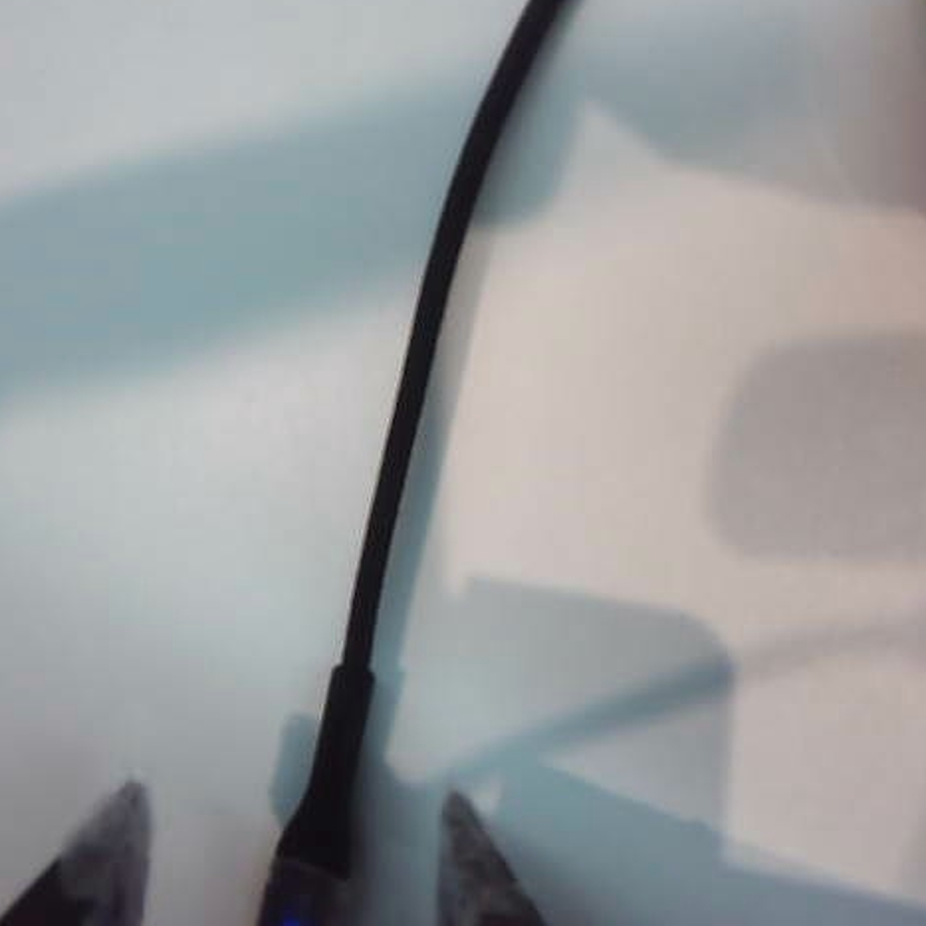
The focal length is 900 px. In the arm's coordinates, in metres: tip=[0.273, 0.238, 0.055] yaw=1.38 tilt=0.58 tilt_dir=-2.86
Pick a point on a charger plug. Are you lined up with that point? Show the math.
Charger plug: pixel (304, 875)
Spot straight below the gripper: (352, 731)
Gap right in the picture ≈ -0.005 m
Gap up in the picture ≈ -0.017 m
Picture right, in the arm's axes = (cos(yaw), sin(yaw)) = (cos(1.38), sin(1.38)) = (0.190, 0.982)
Picture up, in the arm's axes = (-sin(yaw), cos(yaw)) = (-0.982, 0.190)
Move = gap right * picture right + gap up * picture up = -0.005 * (0.190, 0.982) + (-0.017) * (-0.982, 0.190) = (0.016, -0.008) m
Target = tip + move = (0.273, 0.238) + (0.016, -0.008) = (0.289, 0.230) m
Distance to move = sqrt(0.016^2 + (-0.008)^2) = 0.018 m
Lined up (within 0.02 m)? 0.018 < 0.02, so yes
